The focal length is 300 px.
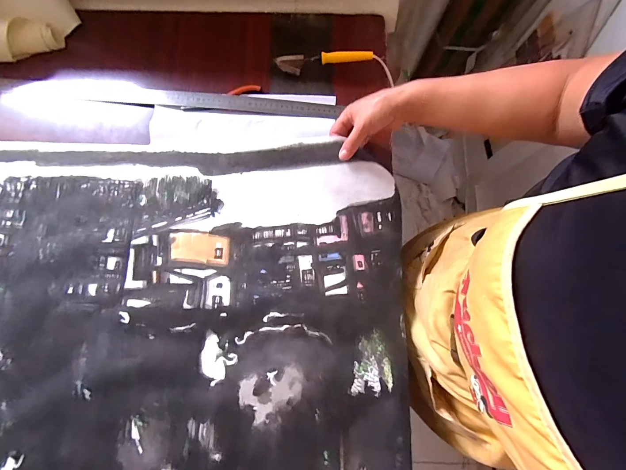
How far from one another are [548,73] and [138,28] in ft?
2.468

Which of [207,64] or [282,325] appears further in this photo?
[207,64]

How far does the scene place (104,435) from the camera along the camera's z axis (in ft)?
1.466

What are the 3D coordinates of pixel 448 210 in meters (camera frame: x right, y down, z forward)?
(0.605, -0.109, 1.332)

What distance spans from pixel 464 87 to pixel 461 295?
0.262 m

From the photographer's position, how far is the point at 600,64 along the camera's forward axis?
0.296m

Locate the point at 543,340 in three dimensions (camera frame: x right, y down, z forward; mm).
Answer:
(158, 72, 205)

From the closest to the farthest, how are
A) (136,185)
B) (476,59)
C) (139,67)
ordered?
(136,185) → (139,67) → (476,59)

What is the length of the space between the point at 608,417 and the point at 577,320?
0.180ft

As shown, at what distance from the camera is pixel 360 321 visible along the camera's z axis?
478 millimetres

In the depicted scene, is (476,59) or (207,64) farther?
(476,59)

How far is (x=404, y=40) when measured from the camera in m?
1.213

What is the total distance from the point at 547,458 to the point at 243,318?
391 millimetres

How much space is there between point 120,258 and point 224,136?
28.0 centimetres

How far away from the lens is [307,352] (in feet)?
1.547

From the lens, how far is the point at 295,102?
566 millimetres

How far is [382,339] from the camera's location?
1.542ft

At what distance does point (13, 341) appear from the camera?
0.481 metres

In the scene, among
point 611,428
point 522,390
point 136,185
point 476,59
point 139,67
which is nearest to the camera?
point 611,428

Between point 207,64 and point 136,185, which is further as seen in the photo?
point 207,64

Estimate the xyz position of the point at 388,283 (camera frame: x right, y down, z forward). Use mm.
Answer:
(124, 80, 490)

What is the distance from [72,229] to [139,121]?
0.743 feet

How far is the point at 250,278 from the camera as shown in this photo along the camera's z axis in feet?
1.639
